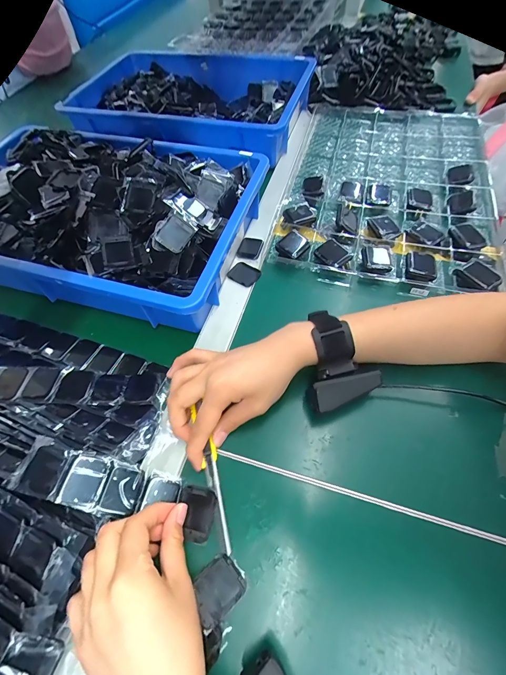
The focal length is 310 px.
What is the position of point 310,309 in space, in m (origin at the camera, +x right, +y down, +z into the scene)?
(0.080, -0.040, 0.435)

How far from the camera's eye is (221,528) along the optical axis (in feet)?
0.866

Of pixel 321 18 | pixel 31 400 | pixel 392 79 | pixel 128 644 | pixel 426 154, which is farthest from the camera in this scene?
pixel 321 18

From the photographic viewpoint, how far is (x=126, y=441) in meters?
0.290

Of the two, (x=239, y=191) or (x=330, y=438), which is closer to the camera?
(x=330, y=438)

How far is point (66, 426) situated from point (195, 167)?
0.365 metres

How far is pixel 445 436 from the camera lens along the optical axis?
0.297 meters

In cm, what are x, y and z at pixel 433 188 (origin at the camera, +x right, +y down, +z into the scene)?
(28.5, -23.4, 48.8)

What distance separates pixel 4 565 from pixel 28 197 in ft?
1.256

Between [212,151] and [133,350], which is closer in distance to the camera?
[133,350]

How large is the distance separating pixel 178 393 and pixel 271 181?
1.420ft

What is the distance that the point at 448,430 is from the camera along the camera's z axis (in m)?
0.301

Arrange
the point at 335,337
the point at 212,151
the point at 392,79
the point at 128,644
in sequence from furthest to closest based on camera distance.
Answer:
the point at 392,79, the point at 212,151, the point at 335,337, the point at 128,644

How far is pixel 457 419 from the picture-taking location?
0.307 meters

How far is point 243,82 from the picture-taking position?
69.2 cm

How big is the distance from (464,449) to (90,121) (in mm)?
766

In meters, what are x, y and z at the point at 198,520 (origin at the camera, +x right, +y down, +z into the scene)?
(-0.048, 0.159, 0.268)

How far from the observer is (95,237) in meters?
0.352

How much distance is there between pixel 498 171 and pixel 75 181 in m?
0.878

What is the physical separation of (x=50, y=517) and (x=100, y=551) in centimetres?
5.8

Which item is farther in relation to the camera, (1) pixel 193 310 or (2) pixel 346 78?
(2) pixel 346 78

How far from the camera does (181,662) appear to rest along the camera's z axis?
18.7 cm

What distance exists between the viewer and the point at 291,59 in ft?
2.177
